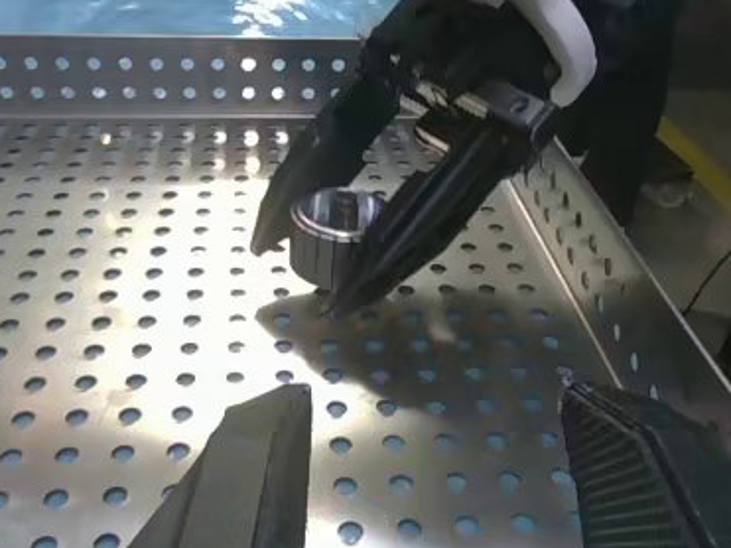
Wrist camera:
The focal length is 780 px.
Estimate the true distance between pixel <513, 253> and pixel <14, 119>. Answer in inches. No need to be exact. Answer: 10 in
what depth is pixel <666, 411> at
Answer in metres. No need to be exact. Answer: 0.09 m
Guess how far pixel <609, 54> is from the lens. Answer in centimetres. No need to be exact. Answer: 26 cm
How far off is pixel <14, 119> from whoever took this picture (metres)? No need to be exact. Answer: 0.39 m
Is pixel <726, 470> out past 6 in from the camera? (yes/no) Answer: no
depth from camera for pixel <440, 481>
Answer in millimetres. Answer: 207 mm
